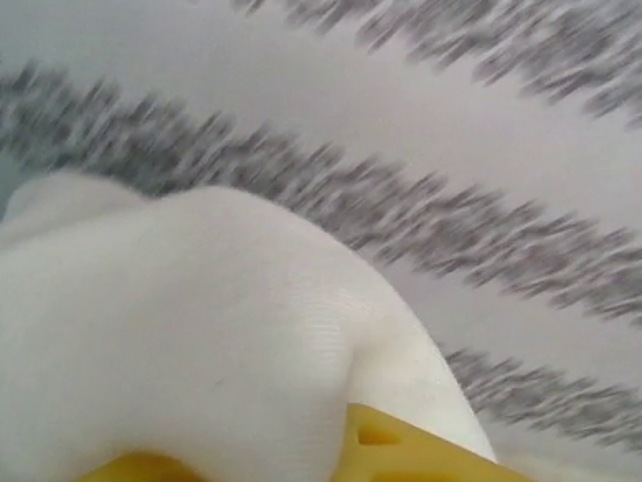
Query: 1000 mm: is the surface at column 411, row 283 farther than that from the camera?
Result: no
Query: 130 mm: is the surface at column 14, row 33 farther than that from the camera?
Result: yes
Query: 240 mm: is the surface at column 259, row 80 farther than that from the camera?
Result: yes
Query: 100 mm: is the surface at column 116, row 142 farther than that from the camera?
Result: yes
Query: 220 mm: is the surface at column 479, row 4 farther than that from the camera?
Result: yes
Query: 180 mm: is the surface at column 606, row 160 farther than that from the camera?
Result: yes
